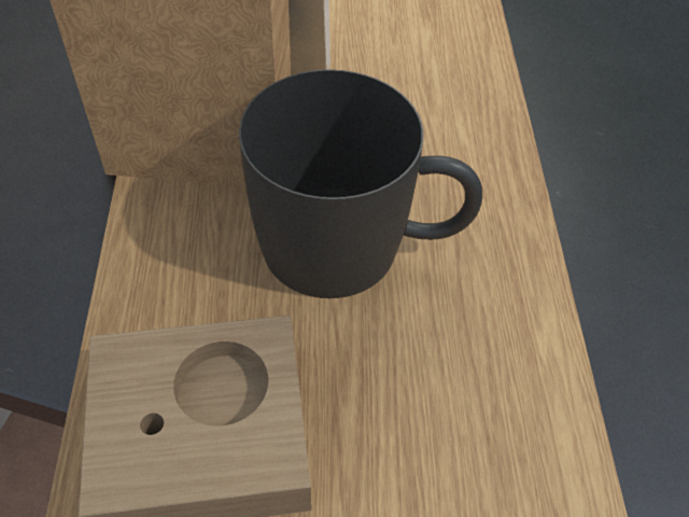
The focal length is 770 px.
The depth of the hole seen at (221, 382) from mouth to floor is 1.5 cm.
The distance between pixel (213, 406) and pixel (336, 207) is 11.8 cm.
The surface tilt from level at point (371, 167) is 84°.
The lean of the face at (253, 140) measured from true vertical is 1°.
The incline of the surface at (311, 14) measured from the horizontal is 74°.
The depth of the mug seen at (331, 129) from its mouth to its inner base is 9.1 cm.
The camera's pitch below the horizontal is 53°.
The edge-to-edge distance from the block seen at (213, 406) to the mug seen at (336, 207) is 3.0 cm.
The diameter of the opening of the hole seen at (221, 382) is 4.7 cm.
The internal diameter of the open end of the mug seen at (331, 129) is 9.4 cm.
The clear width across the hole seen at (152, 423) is 1.1 cm.
